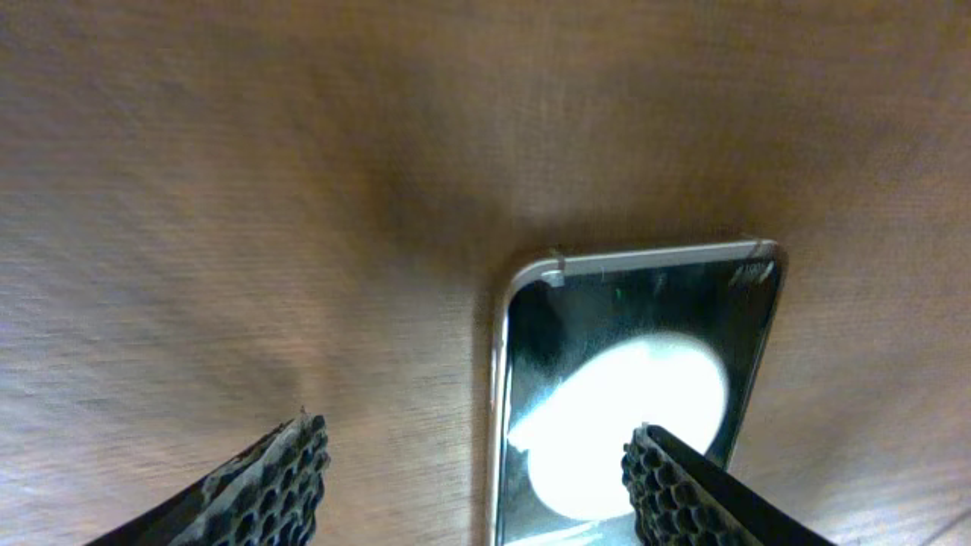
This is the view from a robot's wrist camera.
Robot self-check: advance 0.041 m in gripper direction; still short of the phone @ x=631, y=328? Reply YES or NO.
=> NO
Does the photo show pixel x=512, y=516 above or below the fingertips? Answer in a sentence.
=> Pixel x=512, y=516 appears below the fingertips in the photo.
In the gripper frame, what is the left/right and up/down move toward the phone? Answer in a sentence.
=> It needs 0.033 m right and 0.012 m up.
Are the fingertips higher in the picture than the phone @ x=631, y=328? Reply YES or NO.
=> NO.
